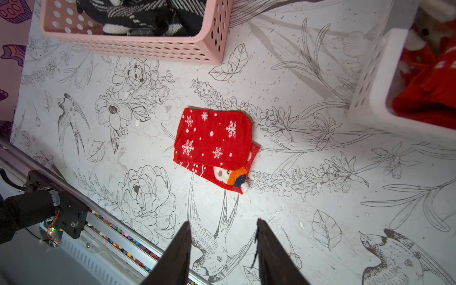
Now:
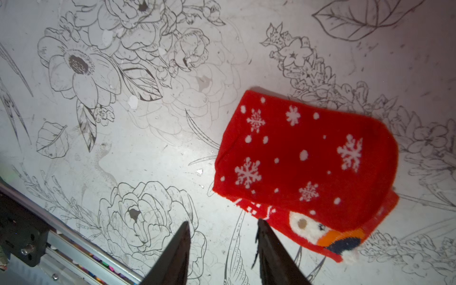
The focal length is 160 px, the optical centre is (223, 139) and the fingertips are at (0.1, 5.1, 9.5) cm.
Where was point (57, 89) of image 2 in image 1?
[101, 123]
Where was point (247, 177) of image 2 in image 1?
[187, 149]
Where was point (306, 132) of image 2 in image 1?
[211, 122]
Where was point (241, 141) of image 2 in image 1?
[184, 132]
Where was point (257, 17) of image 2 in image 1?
[187, 77]
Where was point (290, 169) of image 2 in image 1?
[206, 142]
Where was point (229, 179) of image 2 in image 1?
[179, 152]
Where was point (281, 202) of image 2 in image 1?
[206, 161]
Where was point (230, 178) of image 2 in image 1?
[180, 151]
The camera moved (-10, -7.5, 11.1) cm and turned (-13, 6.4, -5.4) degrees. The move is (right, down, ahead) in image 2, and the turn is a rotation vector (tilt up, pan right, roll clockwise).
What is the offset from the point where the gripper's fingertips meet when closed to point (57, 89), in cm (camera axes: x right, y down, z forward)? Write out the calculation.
Match in image 1: (101, 123)
Lens distortion: small
With the camera's turn undone = (101, 123) rotated by (13, -6.4, 5.4) degrees = (65, 66)
Parallax in y = 66 − 89 = -23 px
Pixels from centre = 66 − 139 = -73 px
Depth = (focal length × move down − pixels from centre × move ahead) ÷ parallax = (160 × (-7.5) − (-73) × 11.1) ÷ (-23) = (-1200 − (-810.3)) ÷ (-23) = -389.7 ÷ (-23) = 16.9 cm
Right of the camera ≈ -17.6 cm
Down from the camera ≈ -4.9 cm
Offset = (right, down, depth) − fingertips = (-17.6, -4.9, 16.9) − (0.1, 5.1, 9.5) = (-17.7, -10.0, 7.4) cm
Is that point where the fingertips would close? no
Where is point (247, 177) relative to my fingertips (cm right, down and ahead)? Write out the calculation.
Match in image 1: (187, 149)
Lens distortion: small
With the camera's turn undone = (187, 149) rotated by (13, -6.4, 5.4) degrees = (168, 108)
Parallax in x = 168 − 247 = -79 px
Pixels from centre = 168 − 223 = -55 px
Depth = (focal length × move right − pixels from centre × move ahead) ÷ parallax = (160 × (-10) − (-55) × 11.1) ÷ (-79) = (-1600 − (-610.5)) ÷ (-79) = -989.5 ÷ (-79) = 12.5 cm
Right of the camera ≈ 1.9 cm
Down from the camera ≈ 2.8 cm
Offset = (right, down, depth) − fingertips = (1.9, 2.8, 12.5) − (0.1, 5.1, 9.5) = (1.8, -2.3, 3.0) cm
Is that point where the fingertips would close? no
